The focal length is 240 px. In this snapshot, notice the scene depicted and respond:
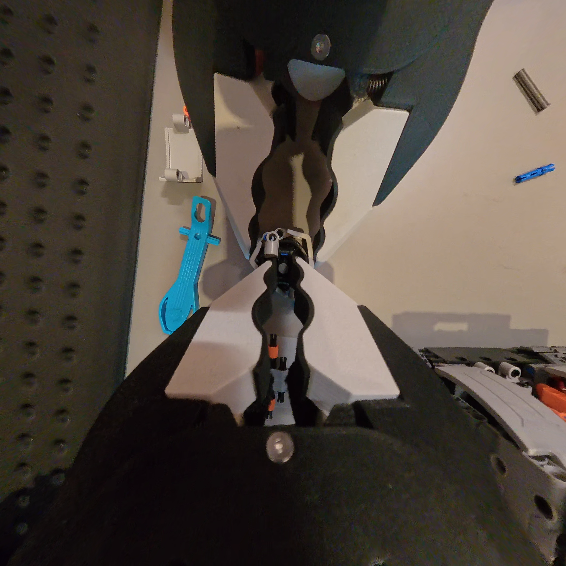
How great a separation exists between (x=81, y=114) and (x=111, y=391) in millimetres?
180

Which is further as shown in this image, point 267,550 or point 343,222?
point 343,222

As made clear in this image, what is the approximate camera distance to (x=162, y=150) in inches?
6.46

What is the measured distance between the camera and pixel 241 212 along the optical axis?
12.7cm

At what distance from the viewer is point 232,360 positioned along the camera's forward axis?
0.236ft

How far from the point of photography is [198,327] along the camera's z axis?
8.4 cm

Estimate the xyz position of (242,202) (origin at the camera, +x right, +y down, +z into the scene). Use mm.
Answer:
(-21, -42, 123)

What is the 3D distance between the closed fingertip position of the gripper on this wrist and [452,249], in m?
0.128

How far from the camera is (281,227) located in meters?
0.172

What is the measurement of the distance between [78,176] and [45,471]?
19.9cm

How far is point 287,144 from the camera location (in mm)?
166

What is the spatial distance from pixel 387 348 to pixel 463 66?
94 millimetres

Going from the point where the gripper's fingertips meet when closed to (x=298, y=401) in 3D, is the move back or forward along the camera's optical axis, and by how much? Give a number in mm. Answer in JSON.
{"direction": "forward", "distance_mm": 29}

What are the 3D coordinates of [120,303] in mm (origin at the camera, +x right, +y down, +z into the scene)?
(-112, 14, 164)

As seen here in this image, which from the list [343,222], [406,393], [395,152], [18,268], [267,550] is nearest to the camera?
[267,550]

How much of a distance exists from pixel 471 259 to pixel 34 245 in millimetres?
298

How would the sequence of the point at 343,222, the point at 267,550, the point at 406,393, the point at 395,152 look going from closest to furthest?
the point at 267,550 < the point at 406,393 < the point at 395,152 < the point at 343,222

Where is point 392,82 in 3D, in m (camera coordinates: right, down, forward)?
(0.037, -0.068, 0.081)

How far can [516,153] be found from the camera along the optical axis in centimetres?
17.0

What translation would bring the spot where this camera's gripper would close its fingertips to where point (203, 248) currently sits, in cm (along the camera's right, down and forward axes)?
(-5.5, -0.9, 1.0)

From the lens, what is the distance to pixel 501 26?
0.161 meters

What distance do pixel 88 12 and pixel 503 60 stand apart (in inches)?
10.44

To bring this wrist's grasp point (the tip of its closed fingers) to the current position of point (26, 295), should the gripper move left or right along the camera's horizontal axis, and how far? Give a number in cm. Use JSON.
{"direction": "left", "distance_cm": 16.5}

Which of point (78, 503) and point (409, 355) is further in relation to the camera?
point (409, 355)

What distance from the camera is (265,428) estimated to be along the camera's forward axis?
0.053m

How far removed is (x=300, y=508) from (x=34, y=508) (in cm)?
24.5

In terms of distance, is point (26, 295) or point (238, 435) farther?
point (26, 295)
